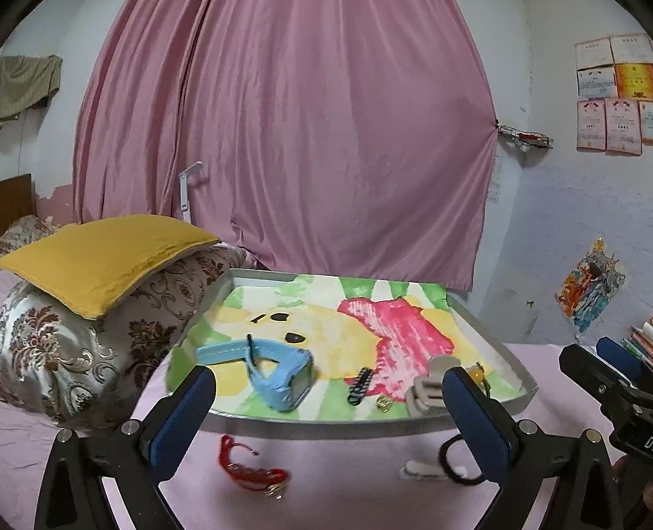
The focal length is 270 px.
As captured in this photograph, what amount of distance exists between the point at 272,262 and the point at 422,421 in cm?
126.4

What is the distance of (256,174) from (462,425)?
1315mm

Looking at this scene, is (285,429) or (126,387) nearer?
(285,429)

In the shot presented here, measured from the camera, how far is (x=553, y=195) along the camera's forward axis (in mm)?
984

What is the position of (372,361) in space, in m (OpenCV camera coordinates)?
(0.050, 0.102, 0.275)

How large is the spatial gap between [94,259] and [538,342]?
1.598 meters

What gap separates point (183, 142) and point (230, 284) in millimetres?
1183

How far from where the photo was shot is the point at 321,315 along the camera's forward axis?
35.4cm

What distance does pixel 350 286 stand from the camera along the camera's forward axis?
0.400 metres

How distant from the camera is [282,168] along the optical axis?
1.238m

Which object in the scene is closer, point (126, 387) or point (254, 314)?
point (254, 314)

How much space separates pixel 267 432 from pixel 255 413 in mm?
29

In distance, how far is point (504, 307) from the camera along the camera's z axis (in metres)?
1.301

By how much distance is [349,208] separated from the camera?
1.281 meters

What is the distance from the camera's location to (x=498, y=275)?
4.569 ft

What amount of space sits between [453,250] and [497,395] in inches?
48.87

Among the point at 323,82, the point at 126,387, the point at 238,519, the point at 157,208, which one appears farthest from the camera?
the point at 157,208

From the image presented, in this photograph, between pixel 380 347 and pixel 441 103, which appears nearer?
pixel 380 347

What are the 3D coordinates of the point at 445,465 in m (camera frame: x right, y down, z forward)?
(0.092, 0.150, 0.152)

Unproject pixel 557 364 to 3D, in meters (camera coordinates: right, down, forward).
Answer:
(0.379, 0.151, 0.306)

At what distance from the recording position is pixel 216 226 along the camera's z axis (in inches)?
51.81

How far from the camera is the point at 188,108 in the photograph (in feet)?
3.604

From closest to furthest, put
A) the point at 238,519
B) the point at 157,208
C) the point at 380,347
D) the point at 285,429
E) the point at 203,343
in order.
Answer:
the point at 238,519
the point at 285,429
the point at 203,343
the point at 380,347
the point at 157,208
